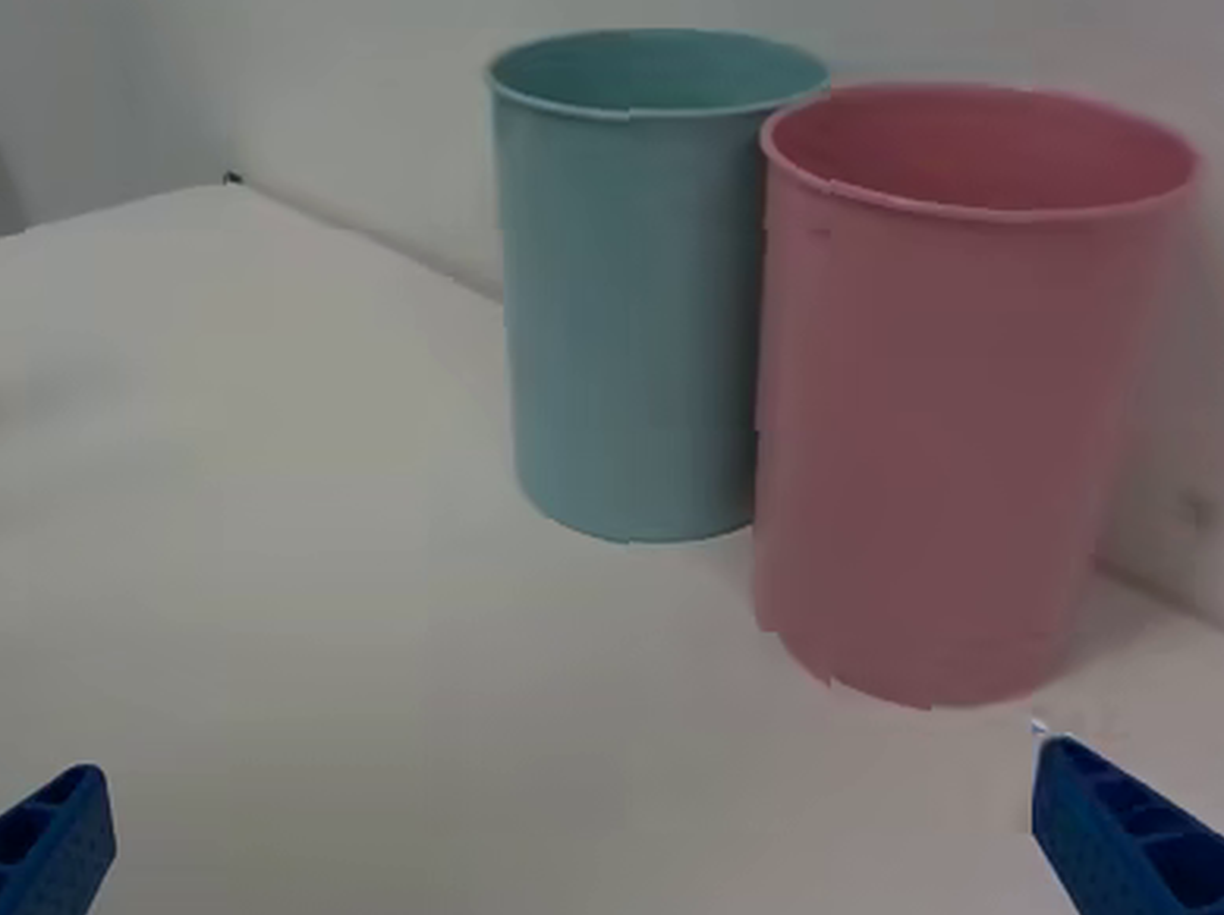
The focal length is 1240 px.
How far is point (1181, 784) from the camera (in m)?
0.479
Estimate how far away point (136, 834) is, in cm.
46.7
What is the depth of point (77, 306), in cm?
88.6
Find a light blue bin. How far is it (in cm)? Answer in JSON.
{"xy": [627, 202], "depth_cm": 52.9}
